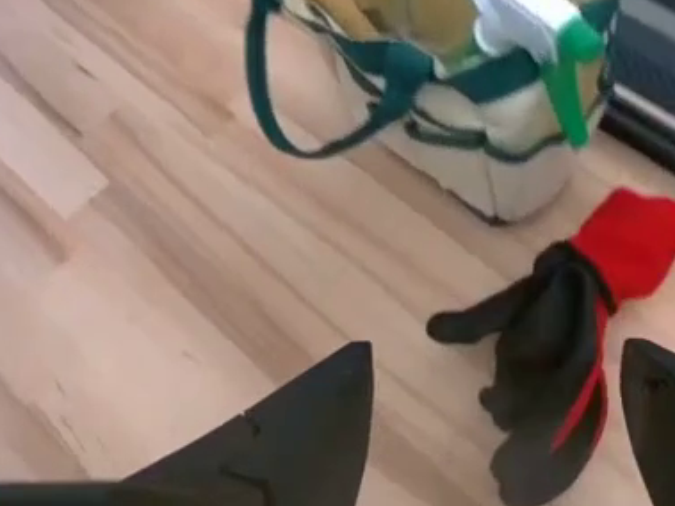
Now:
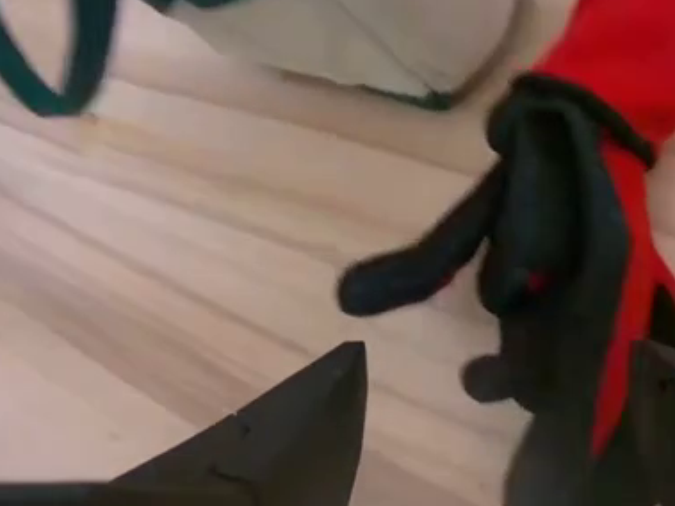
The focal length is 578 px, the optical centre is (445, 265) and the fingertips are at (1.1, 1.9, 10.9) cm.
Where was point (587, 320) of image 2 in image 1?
[564, 389]
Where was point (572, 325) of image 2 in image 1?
[555, 389]
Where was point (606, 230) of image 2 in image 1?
[586, 345]
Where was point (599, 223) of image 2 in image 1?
[584, 340]
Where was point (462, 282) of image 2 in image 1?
[485, 341]
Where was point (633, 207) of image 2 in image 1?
[602, 338]
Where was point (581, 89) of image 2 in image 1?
[594, 265]
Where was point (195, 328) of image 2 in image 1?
[271, 298]
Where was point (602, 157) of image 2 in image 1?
[594, 304]
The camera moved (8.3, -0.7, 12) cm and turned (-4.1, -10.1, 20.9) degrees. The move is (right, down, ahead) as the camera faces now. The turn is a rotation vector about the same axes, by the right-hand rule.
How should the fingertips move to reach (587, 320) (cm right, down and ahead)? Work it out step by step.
Same point in image 1: (564, 389)
Lens distortion: small
Corrected for the turn = (564, 389) rotated by (4.1, 10.1, -20.9) degrees = (703, 281)
Disparity in x = 703 - 587 = 116 px
Pixels from centre = 703 - 445 = 258 px
Depth = (focal length * move right - pixels from centre * move ahead) / disparity = (578 * 8.3 - 258 * 12) / 116 = (4797.4 - 3096) / 116 = 1701.4 / 116 = 14.7 cm
Right of the camera = (x - centre x) * depth / focal length = (587 - 445) * 14.7 / 578 = 3.6 cm
Down from the camera = (y - centre y) * depth / focal length = (320 - 265) * 14.7 / 578 = 1.4 cm
From the fingertips = (right, down, depth) - fingertips = (3.6, 1.4, 14.7) - (1.1, 1.9, 10.9) = (2.5, -0.5, 3.8) cm
Is that point where the fingertips would close? no
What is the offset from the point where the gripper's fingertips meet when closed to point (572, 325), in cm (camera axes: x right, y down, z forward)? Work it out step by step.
Same point in image 1: (555, 389)
Lens distortion: small
Corrected for the turn = (555, 389) rotated by (4.1, 10.1, -20.9) degrees = (694, 285)
Disparity in x = 694 - 572 = 122 px
Pixels from centre = 694 - 445 = 249 px
Depth = (focal length * move right - pixels from centre * move ahead) / disparity = (578 * 8.3 - 249 * 12) / 122 = (4797.4 - 2988) / 122 = 1809.4 / 122 = 14.8 cm
Right of the camera = (x - centre x) * depth / focal length = (572 - 445) * 14.8 / 578 = 3.3 cm
Down from the camera = (y - centre y) * depth / focal length = (325 - 265) * 14.8 / 578 = 1.5 cm
From the fingertips = (right, down, depth) - fingertips = (3.3, 1.5, 14.8) - (1.1, 1.9, 10.9) = (2.2, -0.4, 3.9) cm
Is that point where the fingertips would close? no
